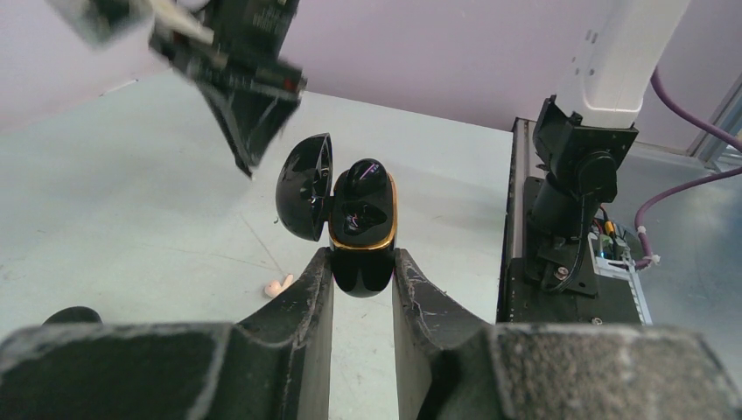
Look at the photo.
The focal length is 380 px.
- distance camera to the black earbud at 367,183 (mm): 136
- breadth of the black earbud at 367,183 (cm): 1.6
